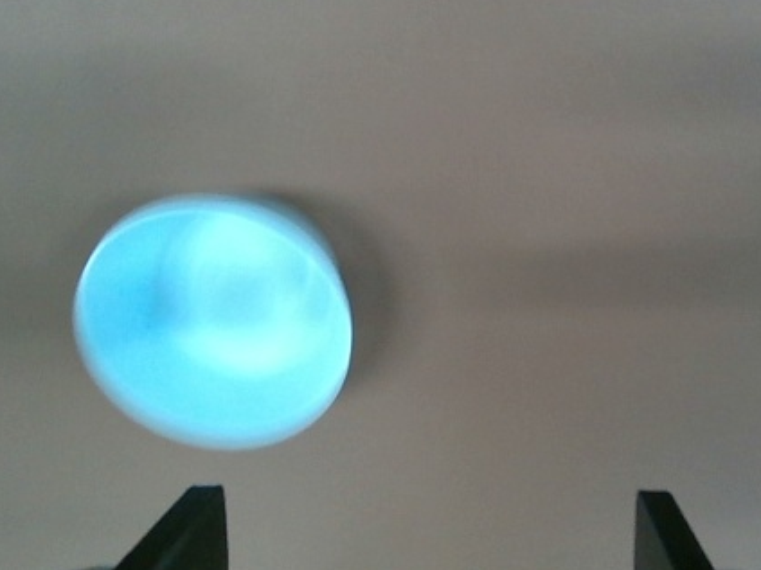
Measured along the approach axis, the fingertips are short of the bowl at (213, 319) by 18.9 cm.
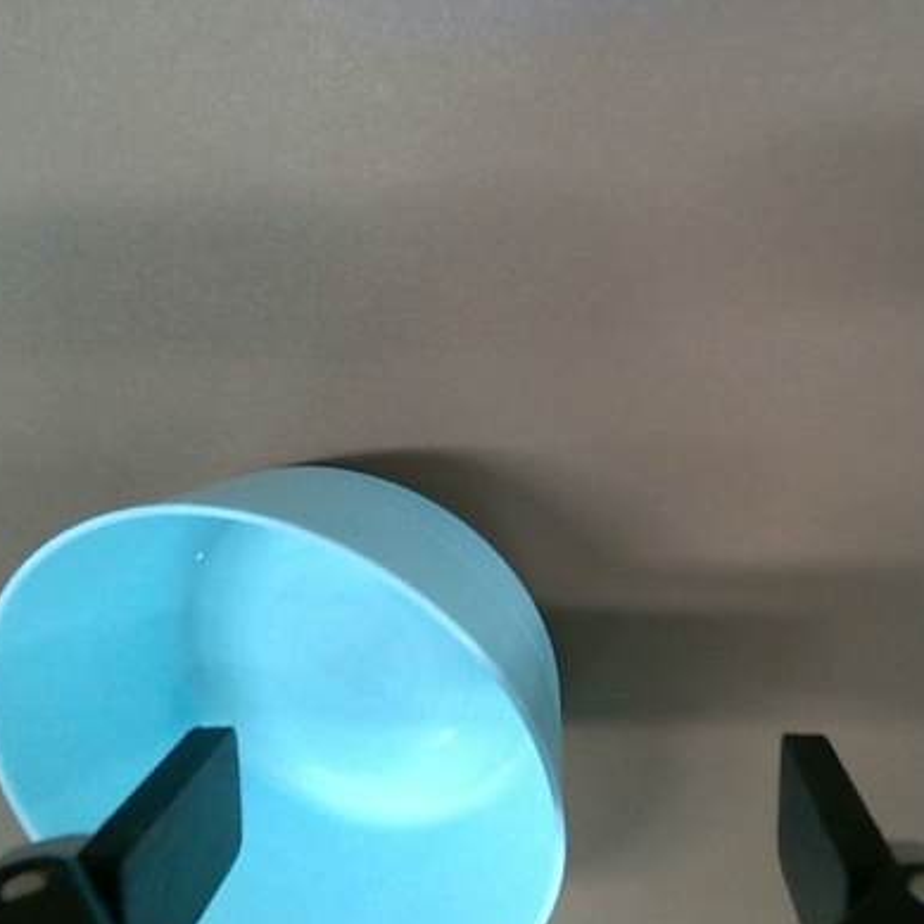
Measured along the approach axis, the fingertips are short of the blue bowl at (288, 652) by 5.4 cm.
